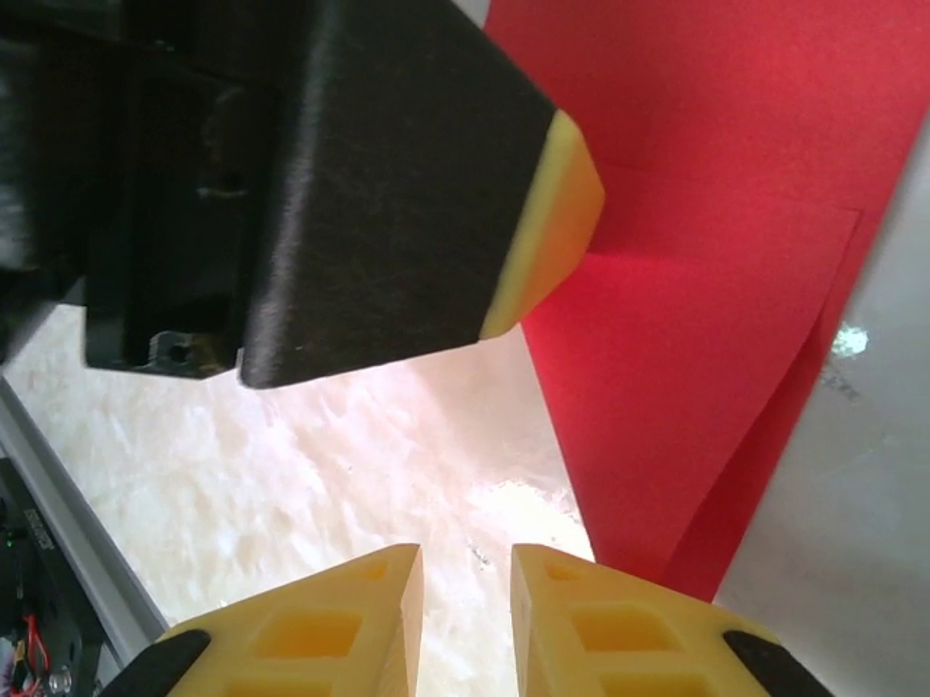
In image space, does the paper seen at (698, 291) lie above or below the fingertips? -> Above
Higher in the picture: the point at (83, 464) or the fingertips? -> The point at (83, 464)
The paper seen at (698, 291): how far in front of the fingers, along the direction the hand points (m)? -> 0.032 m
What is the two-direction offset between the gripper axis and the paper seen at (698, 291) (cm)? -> Right 4.3 cm / up 3.7 cm
